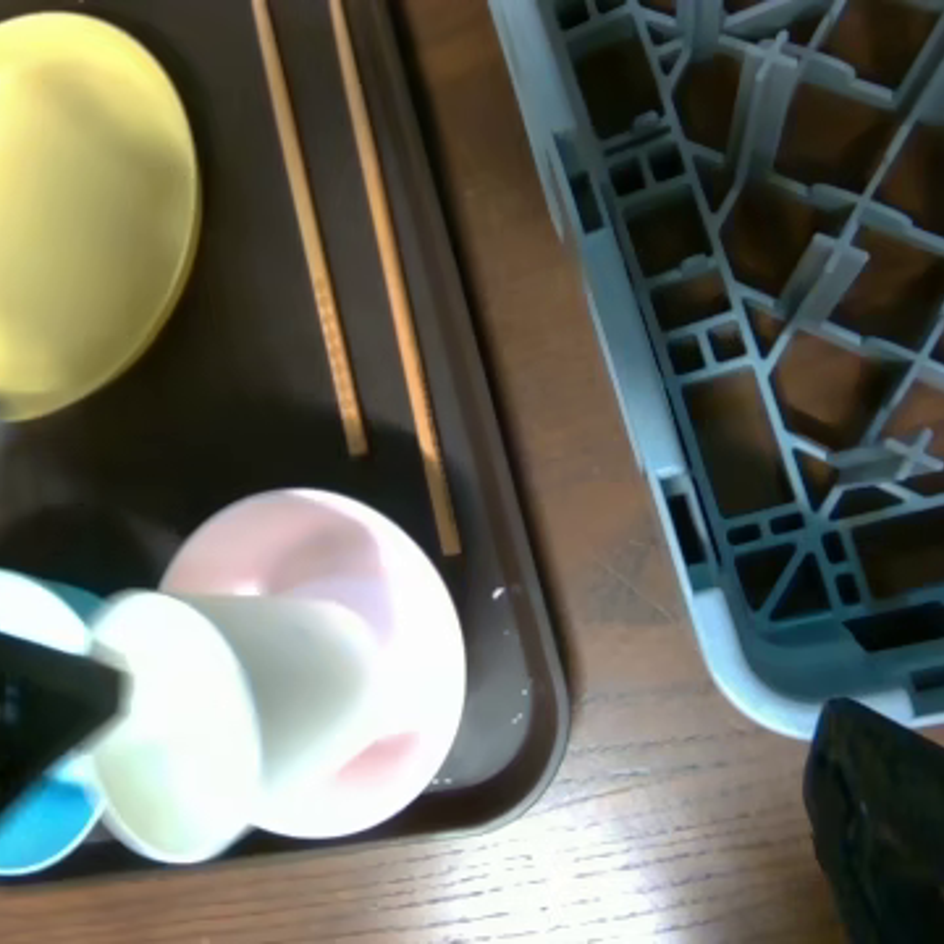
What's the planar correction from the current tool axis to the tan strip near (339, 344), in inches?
0.5 inches left and 1.0 inches down

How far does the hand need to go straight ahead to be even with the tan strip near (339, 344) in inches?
approx. 10.1 inches

